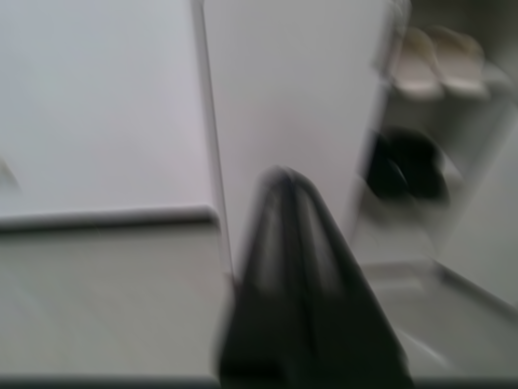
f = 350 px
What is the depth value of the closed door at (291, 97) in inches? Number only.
18.7
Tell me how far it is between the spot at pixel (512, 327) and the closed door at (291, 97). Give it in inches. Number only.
31.6
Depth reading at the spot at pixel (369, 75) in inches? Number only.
18.3
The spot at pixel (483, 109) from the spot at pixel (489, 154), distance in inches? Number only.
3.5
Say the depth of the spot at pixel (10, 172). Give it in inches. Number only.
33.5
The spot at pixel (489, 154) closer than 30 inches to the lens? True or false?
true
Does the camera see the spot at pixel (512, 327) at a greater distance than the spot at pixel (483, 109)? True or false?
true
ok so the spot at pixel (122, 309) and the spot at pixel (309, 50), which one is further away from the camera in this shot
spot at pixel (122, 309)
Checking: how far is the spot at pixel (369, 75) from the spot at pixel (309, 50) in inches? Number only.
3.6
